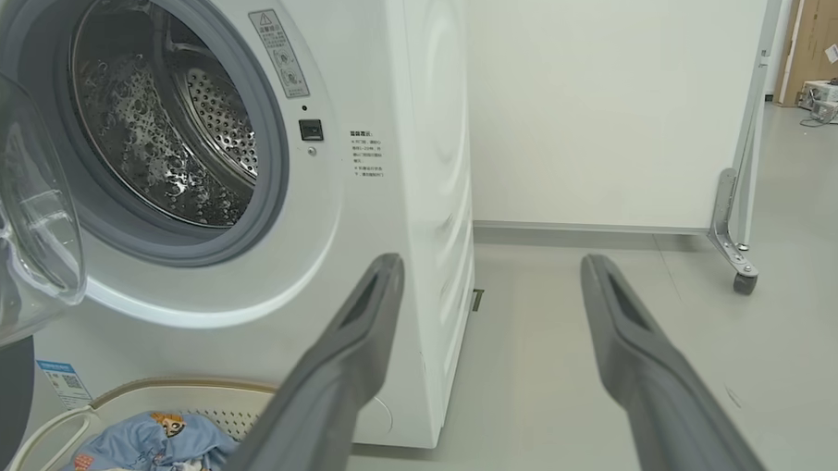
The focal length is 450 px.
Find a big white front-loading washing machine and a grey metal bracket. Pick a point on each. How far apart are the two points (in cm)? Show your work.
Big white front-loading washing machine: at (221, 30), depth ≈ 40.4 cm
Grey metal bracket: at (727, 186), depth ≈ 101.5 cm
Difference across the image ≈ 80.8 cm
Depth difference = 101.5 − 40.4 = 61.1 cm
Straight-line distance = √(difference across the image² + depth difference²) = √(80.8² + 61.1²) = 101.3 cm
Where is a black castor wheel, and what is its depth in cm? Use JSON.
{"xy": [744, 283], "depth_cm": 95.2}
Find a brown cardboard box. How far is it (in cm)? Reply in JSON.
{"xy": [833, 10], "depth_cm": 230.3}
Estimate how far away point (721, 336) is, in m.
0.847
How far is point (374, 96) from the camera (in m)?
0.405
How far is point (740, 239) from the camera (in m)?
1.076
